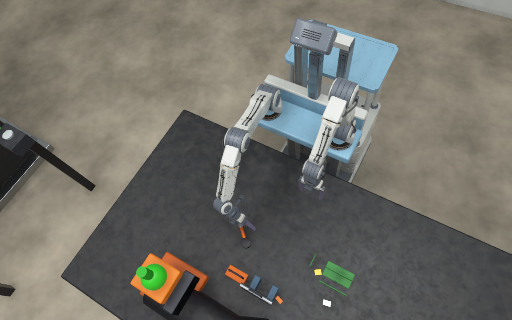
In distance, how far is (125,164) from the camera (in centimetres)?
298.7

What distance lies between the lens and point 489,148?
269.7 cm

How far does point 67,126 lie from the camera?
323.2cm

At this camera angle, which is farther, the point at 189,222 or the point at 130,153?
the point at 130,153

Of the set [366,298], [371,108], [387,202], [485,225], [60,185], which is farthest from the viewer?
[60,185]

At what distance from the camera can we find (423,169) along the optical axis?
2681mm

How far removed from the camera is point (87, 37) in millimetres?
3723

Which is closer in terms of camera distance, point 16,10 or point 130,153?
point 130,153

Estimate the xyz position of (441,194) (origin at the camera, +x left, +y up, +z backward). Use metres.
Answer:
(-1.348, -0.251, -2.582)

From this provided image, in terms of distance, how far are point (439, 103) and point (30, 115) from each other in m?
3.650

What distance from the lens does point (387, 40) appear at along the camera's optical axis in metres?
3.268

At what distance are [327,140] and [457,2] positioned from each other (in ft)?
9.936

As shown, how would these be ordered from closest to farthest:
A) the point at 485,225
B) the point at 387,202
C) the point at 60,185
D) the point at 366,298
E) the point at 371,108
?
the point at 366,298
the point at 387,202
the point at 371,108
the point at 485,225
the point at 60,185

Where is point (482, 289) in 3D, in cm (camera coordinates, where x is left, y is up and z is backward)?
(-97.1, -55.5, -152.3)

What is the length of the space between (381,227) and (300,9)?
2.628 meters

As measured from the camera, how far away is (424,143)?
2.774 metres

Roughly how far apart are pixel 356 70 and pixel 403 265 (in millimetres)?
942

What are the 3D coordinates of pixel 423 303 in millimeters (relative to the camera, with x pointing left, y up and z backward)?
(-718, -615, -1524)

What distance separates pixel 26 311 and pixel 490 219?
10.941ft

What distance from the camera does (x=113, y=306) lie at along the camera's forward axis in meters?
1.659

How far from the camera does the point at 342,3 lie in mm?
3538

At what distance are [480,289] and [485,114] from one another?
181.3 centimetres

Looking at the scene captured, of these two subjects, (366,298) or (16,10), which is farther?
(16,10)
